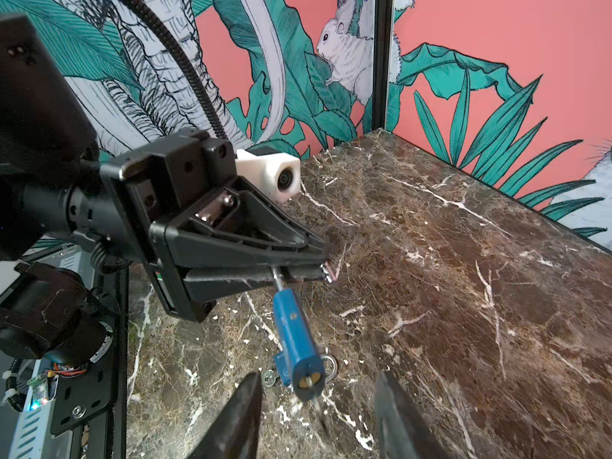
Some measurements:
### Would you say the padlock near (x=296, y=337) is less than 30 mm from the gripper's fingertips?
Yep.

